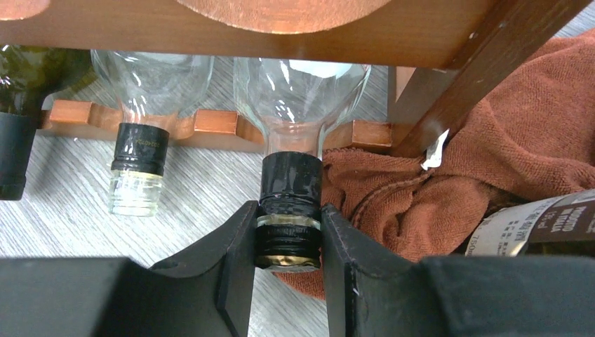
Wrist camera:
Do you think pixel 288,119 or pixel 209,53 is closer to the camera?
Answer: Pixel 209,53.
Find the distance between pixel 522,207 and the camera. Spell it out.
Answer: Fifteen centimetres.
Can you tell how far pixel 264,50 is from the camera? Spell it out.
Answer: Ten centimetres.
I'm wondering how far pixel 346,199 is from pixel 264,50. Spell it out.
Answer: Eleven centimetres.
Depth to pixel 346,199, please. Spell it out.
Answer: Eighteen centimetres.
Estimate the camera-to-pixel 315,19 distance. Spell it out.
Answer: Nine centimetres.
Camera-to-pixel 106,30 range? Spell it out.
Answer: Ten centimetres.
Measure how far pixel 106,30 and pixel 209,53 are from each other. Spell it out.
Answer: Three centimetres.
